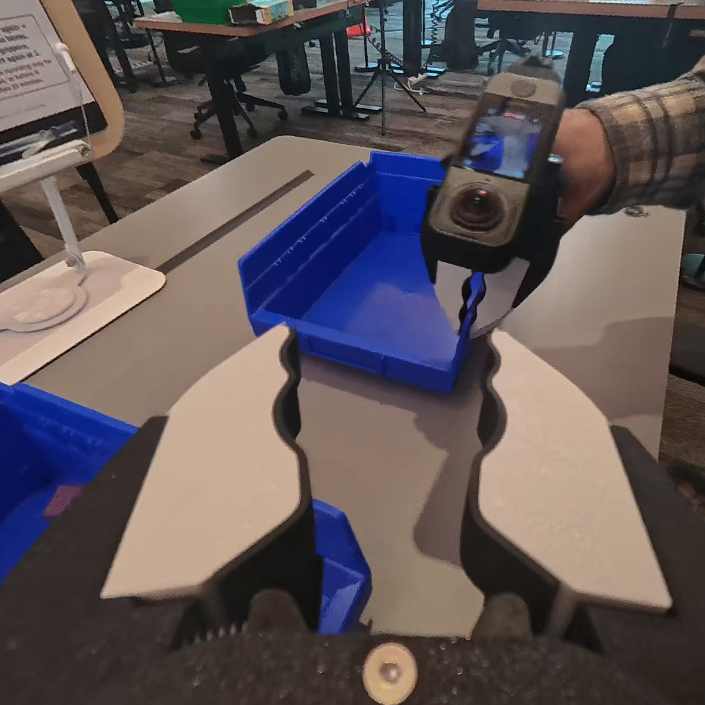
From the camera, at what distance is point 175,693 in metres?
0.048

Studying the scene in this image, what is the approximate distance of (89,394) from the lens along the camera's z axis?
0.452 m

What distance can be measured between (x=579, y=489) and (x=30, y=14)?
1.953ft

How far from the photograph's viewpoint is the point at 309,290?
0.509 m

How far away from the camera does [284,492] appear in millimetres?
75

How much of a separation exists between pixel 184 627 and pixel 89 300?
0.587 metres

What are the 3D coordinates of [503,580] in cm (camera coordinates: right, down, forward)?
(2.4, 3.6, 6.8)

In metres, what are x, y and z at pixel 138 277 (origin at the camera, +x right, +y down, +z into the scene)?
(-0.262, -0.092, 0.592)

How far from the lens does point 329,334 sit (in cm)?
40.2

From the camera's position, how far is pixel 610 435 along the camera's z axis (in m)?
0.083

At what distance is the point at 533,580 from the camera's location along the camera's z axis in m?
0.062

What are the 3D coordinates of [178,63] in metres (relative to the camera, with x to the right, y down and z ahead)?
(-1.060, -1.788, 2.967)

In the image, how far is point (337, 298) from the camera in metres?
0.524

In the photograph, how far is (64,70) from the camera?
0.475m
